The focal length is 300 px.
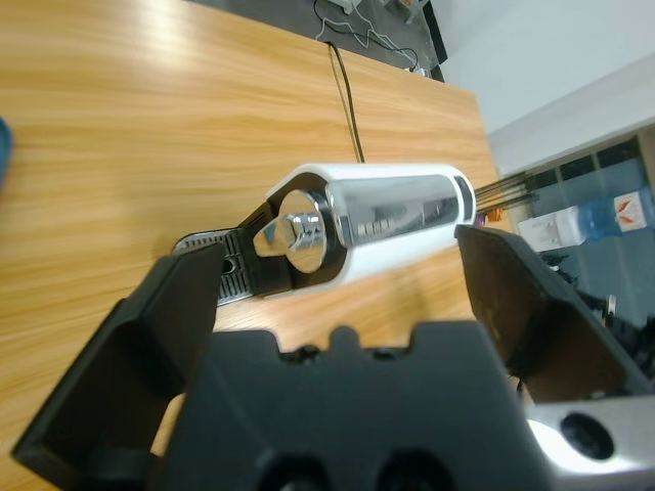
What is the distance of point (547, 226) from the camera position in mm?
1798

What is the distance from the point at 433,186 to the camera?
0.281 meters

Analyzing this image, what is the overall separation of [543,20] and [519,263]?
2.544m

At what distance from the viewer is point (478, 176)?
0.844 metres

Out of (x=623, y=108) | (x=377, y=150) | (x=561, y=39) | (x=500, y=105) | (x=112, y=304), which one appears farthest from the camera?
(x=500, y=105)

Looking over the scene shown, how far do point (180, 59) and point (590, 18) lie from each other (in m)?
2.301

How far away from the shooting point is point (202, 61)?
1.307ft

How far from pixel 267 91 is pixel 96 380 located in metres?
0.485

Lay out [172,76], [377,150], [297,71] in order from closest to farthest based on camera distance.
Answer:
[172,76] < [297,71] < [377,150]

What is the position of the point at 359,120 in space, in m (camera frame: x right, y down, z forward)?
(0.048, -0.274, 0.574)

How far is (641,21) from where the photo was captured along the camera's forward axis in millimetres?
1434

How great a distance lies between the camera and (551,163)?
1939 mm

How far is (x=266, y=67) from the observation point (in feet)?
1.508

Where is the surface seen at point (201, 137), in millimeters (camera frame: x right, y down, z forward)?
(-167, -160, 381)

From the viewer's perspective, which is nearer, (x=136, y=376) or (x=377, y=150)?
(x=136, y=376)

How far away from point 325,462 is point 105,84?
0.438 metres

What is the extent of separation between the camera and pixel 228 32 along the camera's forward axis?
430 mm

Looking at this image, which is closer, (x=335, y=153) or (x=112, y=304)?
(x=112, y=304)

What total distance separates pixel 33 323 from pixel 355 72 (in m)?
0.622

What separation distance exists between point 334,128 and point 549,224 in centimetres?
179.1

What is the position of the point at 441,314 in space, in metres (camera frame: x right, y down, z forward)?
(0.222, 0.102, 0.630)

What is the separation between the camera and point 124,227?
0.314 meters

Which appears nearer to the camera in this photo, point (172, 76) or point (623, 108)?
point (172, 76)
